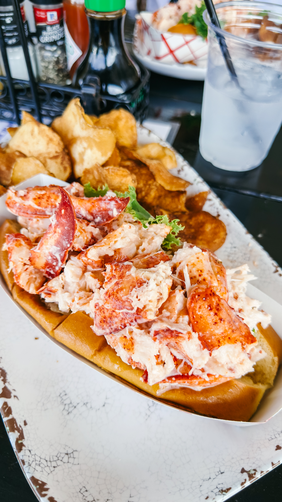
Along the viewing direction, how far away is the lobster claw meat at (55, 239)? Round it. Approximately 21 centimeters
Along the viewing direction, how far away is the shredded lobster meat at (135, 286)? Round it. Approximately 19 centimeters
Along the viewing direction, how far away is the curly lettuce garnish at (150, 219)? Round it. Approximately 25 centimeters
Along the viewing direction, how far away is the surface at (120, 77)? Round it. Approximately 35 centimeters
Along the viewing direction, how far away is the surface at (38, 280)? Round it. Approximately 22 centimeters
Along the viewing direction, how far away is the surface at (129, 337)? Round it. Approximately 19 centimeters
